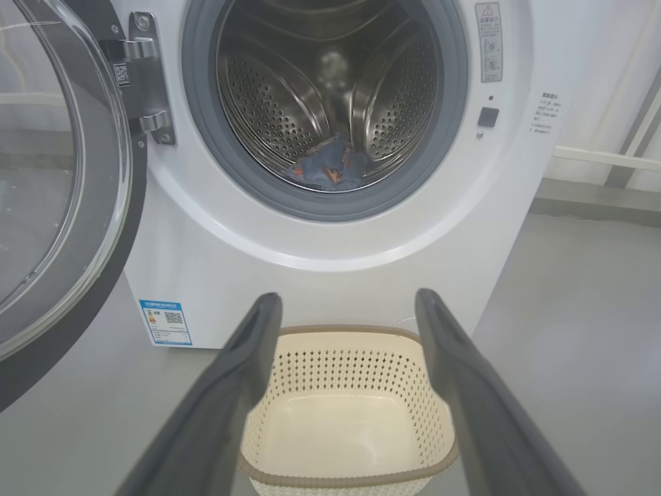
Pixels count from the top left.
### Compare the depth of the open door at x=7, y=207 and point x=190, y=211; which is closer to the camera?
the open door at x=7, y=207

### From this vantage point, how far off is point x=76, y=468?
about 18.3 inches

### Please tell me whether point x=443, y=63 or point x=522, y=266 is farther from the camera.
point x=522, y=266

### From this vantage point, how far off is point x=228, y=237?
about 18.8 inches

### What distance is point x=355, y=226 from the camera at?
about 18.9 inches

